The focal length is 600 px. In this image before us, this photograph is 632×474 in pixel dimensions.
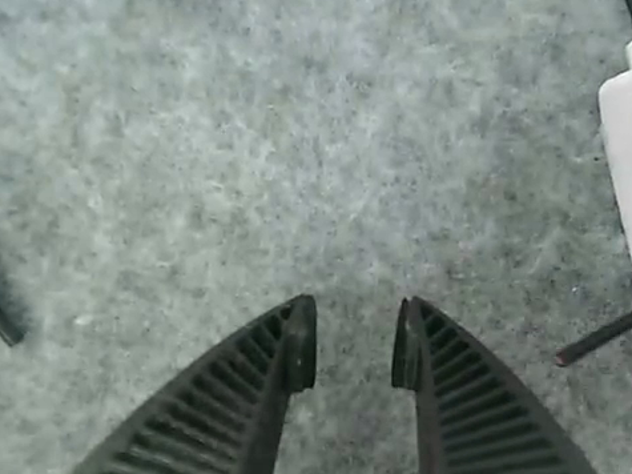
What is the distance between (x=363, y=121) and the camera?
146 mm

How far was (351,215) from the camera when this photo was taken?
14.4 centimetres

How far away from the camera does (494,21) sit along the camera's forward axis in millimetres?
153

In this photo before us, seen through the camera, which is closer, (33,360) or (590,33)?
(33,360)

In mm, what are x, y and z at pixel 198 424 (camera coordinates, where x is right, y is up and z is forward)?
(-18, -29, 95)

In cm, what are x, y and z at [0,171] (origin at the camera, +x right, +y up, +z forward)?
(-6.6, 1.4, 13.2)

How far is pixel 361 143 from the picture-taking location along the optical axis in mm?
145

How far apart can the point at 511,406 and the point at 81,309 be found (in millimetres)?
90

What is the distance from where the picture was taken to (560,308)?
15.1 cm

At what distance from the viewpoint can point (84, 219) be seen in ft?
0.441

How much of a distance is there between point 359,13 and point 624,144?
76 mm

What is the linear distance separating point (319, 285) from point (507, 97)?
69 millimetres

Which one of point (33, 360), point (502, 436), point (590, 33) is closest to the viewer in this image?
point (502, 436)

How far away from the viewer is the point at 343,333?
0.142 meters

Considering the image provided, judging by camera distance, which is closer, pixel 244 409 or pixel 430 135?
pixel 244 409

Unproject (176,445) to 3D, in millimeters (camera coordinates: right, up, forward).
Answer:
(-20, -30, 91)

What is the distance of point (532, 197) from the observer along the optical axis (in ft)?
0.498

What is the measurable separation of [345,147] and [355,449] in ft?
0.234

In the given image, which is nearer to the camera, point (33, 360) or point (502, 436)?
point (502, 436)

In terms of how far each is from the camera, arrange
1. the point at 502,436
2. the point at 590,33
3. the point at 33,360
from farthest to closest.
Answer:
1. the point at 590,33
2. the point at 33,360
3. the point at 502,436

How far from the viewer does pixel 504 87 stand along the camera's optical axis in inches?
6.00
